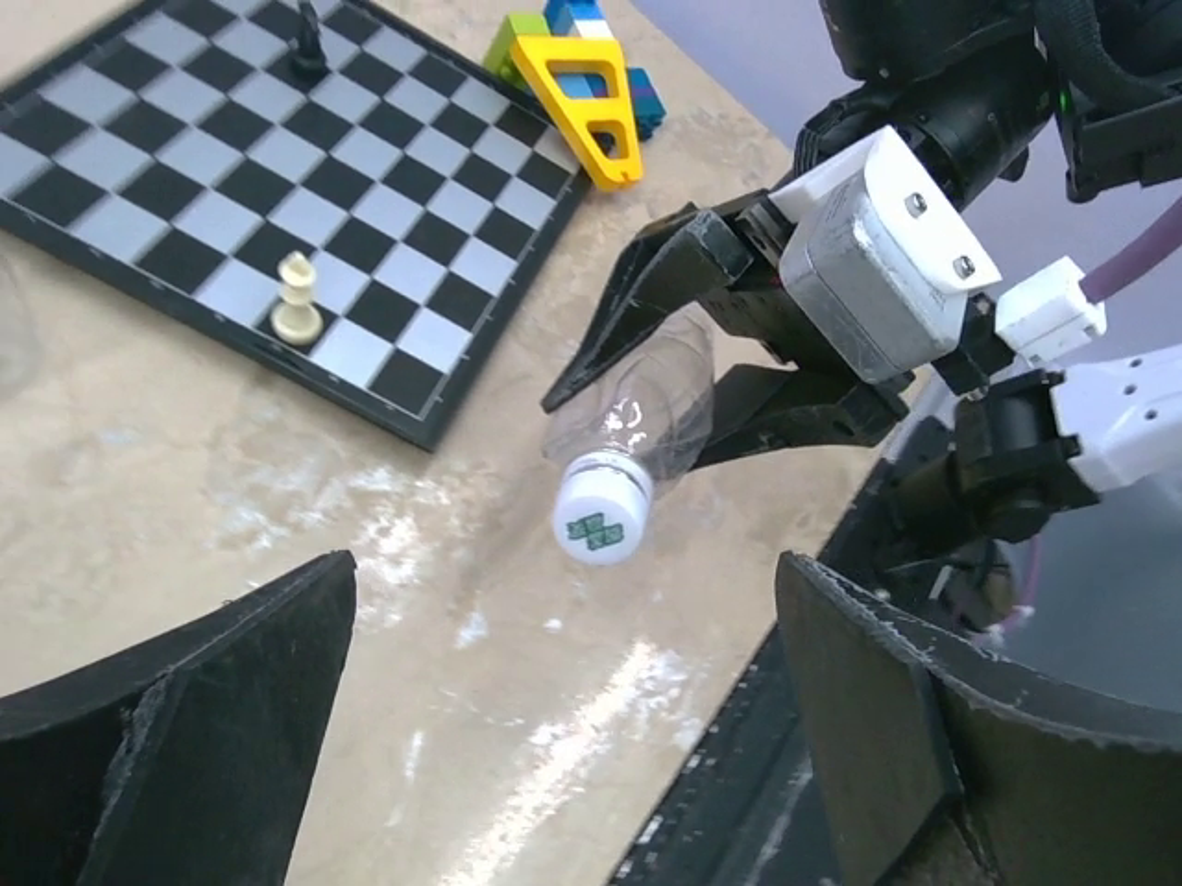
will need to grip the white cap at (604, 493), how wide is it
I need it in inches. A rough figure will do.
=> 1 inch
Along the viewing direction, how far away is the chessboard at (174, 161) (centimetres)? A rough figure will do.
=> 43 centimetres
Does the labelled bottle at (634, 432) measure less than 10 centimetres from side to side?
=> yes
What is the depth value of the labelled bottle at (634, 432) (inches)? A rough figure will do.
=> 10 inches
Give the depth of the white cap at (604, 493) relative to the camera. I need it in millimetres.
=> 221 millimetres
